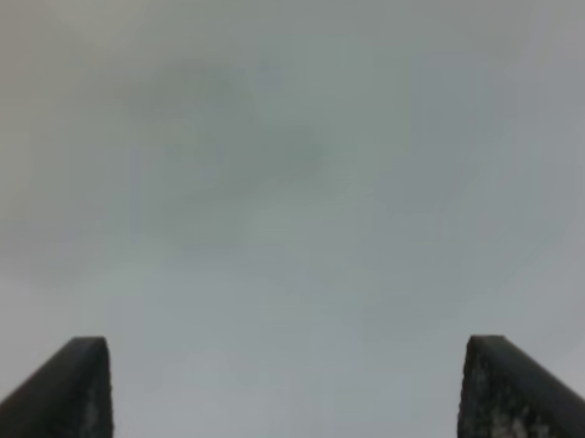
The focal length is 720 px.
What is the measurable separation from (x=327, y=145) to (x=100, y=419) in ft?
0.540

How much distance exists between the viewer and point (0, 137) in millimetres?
239

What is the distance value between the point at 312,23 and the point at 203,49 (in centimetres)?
3.8

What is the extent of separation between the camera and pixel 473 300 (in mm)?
250

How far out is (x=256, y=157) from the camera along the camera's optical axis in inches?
9.59

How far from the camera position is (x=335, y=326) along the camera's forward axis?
0.248 m

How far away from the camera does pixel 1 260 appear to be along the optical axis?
0.791 ft

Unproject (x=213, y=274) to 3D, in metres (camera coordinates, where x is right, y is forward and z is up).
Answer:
(-0.027, 0.245, -0.019)

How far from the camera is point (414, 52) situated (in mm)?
244

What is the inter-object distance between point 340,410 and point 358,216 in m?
0.067

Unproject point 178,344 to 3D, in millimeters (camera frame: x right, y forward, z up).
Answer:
(-39, 245, -43)

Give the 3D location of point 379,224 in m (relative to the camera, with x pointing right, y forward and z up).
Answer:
(0.030, 0.247, -0.002)

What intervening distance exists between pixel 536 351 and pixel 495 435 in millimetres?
174

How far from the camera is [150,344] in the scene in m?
0.245

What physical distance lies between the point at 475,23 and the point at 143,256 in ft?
0.450

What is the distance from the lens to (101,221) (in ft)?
0.795

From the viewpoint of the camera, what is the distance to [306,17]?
24.2 centimetres

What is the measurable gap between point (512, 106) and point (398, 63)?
41mm
